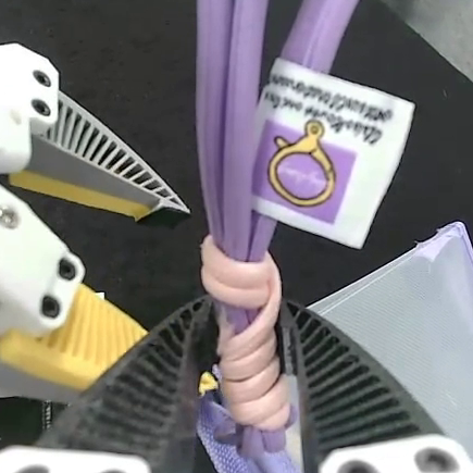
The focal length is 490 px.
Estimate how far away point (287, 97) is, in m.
0.094
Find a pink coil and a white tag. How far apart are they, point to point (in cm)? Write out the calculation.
Pink coil: pixel (251, 377), depth ≈ 12.0 cm
White tag: pixel (326, 145), depth ≈ 9.5 cm
Gap in the image plane ≈ 5.5 cm
Depth gap = 12.0 − 9.5 = 2.5 cm
Distance = √(gap in the image plane² + depth gap²) = √(5.5² + 2.5²) = 6.0 cm
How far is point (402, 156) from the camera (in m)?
0.359
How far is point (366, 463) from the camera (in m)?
0.075
